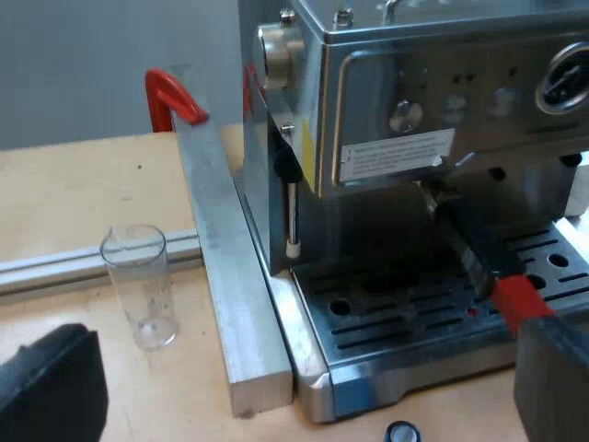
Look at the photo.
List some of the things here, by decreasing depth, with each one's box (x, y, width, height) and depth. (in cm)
- red clamp: [144, 68, 65, 65], 75.6 cm
- metal bar: [0, 229, 202, 75], 55.4 cm
- clear glass: [100, 225, 79, 125], 48.3 cm
- metal bar: [174, 70, 119, 346], 44.4 cm
- silver espresso machine: [236, 0, 353, 422], 30.0 cm

